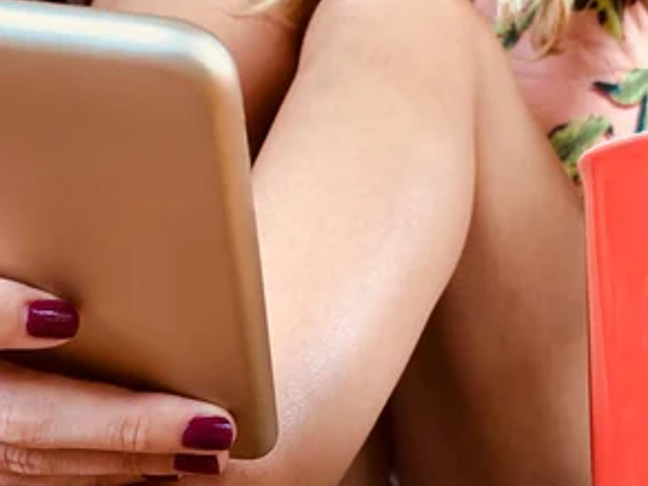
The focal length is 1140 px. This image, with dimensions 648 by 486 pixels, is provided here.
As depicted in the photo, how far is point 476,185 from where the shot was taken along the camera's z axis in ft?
1.80

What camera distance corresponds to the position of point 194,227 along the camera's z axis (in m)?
0.28

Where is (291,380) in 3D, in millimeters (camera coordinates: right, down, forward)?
(-11, 47, 387)

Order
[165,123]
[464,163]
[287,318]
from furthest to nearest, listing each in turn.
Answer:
1. [464,163]
2. [287,318]
3. [165,123]

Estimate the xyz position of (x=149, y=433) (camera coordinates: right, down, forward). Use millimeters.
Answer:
(-51, 55, 334)

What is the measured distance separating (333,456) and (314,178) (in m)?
0.10

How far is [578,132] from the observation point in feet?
2.74

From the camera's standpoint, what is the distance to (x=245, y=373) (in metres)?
0.32

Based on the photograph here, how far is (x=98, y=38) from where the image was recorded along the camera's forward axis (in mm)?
247

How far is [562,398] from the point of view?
1.99 feet

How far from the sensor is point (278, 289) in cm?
40

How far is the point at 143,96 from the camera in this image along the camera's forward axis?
250mm

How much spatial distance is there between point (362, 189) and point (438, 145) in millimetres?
53

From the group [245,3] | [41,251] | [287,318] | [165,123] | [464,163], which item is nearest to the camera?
[165,123]

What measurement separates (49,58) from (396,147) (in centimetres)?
21

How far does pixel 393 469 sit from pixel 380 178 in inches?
13.3

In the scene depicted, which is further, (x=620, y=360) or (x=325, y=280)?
(x=325, y=280)

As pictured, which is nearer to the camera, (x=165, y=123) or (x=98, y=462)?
(x=165, y=123)

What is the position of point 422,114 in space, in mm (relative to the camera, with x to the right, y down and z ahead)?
(40, -53, 464)

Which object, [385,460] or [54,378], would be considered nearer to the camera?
[54,378]

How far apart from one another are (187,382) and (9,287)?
0.19 ft

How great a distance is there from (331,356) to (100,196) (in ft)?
0.47

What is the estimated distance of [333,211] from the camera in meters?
0.42
